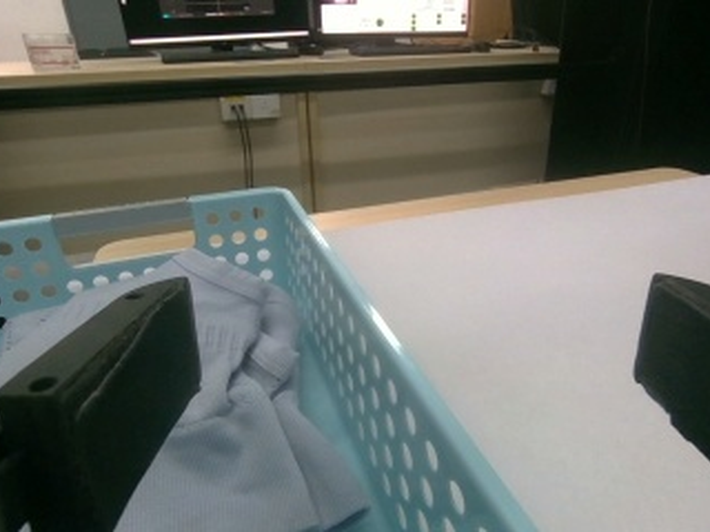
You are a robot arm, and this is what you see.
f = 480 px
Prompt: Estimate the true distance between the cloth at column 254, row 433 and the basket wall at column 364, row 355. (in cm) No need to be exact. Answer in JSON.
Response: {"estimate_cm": 6}

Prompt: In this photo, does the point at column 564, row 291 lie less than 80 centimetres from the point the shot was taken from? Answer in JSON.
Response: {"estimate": true}

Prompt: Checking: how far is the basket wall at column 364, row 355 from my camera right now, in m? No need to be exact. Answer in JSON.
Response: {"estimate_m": 0.19}

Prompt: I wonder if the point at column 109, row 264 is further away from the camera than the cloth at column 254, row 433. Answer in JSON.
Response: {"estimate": true}

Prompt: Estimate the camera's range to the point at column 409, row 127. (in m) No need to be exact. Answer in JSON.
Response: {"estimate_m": 1.62}

